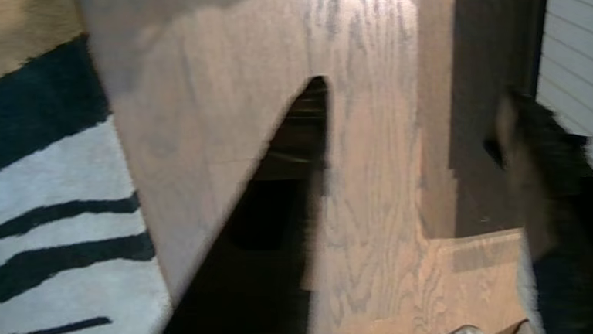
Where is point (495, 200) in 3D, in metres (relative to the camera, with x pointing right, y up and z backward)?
(0.282, -0.049, -0.677)

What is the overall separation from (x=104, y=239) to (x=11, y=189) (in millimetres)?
110

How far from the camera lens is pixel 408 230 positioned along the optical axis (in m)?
0.688

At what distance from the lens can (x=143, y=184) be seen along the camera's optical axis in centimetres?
60.8

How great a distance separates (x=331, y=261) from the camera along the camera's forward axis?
0.699 m

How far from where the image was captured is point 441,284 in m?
0.749

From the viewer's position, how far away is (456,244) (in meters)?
0.711

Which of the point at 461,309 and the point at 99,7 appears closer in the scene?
the point at 99,7

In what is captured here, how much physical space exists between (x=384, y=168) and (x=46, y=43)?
1.284 ft

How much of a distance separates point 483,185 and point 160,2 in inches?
18.10

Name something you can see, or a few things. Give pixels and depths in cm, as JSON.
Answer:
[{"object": "zebra rug", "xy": [7, 233], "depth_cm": 61.6}]

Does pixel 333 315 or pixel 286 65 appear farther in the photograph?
pixel 333 315

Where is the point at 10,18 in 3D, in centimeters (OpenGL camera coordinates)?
(-26.6, 14.2, -50.6)

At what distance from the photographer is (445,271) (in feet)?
2.415

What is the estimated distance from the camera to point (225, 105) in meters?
0.570

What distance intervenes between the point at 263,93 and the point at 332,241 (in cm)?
23.2

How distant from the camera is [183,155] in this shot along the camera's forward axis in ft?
1.952
